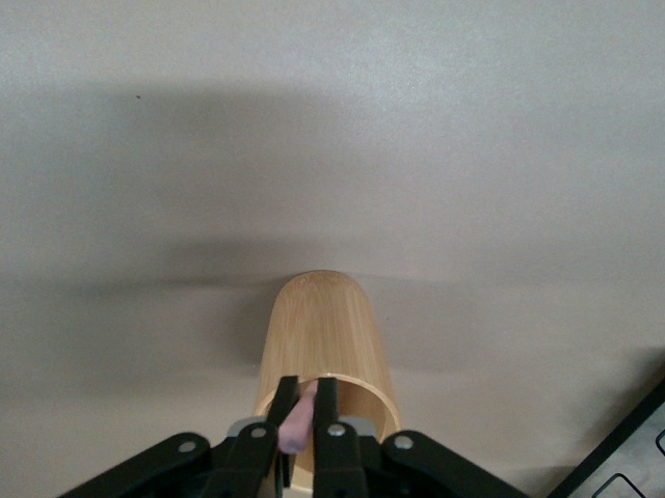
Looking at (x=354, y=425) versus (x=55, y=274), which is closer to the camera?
(x=354, y=425)

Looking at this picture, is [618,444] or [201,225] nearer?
[201,225]

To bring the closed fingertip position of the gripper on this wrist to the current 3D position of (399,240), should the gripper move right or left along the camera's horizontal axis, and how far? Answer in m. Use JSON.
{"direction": "right", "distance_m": 0.059}

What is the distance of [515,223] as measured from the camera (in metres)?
0.299

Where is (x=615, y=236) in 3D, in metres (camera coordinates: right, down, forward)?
(0.216, -0.011, 0.306)

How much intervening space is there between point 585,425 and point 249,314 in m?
0.332

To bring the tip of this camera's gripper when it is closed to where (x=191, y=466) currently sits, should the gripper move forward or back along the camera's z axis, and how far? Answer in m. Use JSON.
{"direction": "back", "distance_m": 0.060}

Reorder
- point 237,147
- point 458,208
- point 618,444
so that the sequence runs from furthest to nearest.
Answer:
point 618,444 > point 458,208 > point 237,147

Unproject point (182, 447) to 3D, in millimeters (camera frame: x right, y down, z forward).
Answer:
(-41, 53, 108)

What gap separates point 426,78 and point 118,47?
193 mm

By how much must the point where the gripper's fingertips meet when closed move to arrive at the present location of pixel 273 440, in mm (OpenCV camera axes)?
(-7, -5, -49)

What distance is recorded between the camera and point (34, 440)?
356mm

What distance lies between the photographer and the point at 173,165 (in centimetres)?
27.3

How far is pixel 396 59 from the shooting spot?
255 mm

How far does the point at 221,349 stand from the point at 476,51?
0.942ft

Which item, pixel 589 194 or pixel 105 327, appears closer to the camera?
pixel 589 194

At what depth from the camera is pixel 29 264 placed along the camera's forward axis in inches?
11.60

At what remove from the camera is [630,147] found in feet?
0.924

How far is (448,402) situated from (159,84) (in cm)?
34.0

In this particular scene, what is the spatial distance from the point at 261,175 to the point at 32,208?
16.3 centimetres

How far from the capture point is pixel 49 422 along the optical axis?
35.0cm

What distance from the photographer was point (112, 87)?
253 mm

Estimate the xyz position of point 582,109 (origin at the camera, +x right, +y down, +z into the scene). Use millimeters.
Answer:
(168, -96, 271)

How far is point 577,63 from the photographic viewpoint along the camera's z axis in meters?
0.260

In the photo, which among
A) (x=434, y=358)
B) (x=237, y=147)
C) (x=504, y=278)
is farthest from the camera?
(x=434, y=358)

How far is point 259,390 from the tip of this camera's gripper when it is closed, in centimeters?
5.8

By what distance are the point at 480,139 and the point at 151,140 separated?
0.731 ft
